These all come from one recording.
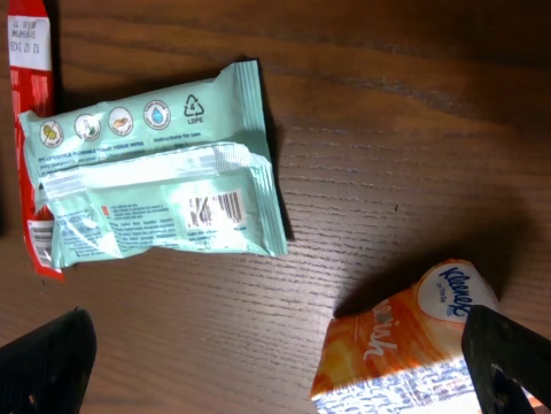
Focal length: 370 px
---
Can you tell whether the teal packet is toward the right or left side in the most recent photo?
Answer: Left
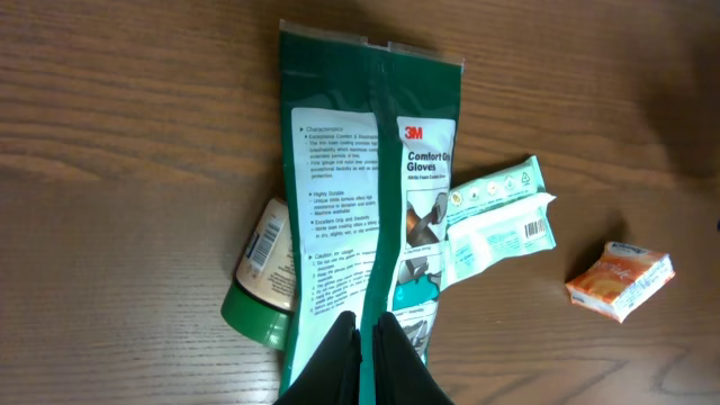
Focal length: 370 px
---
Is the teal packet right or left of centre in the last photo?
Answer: Right
